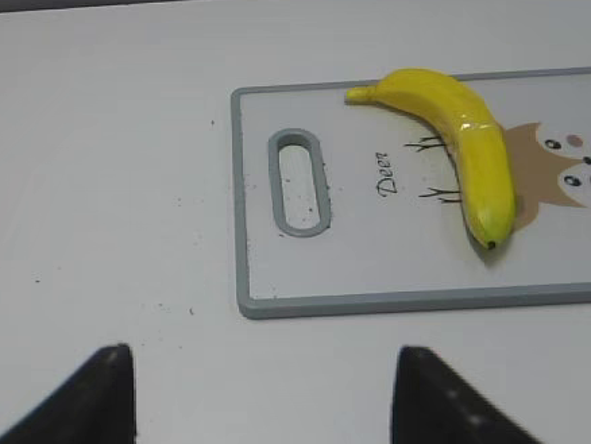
Tell me whether the jaws would still fall short of the banana at (431, 96) once pushed 22 inches along their axis.
Options: Yes | No
No
The banana at (431, 96), left or right of the fingertips, and how much?
Options: 5.1 inches to the left | 5.1 inches to the right
5.1 inches to the right
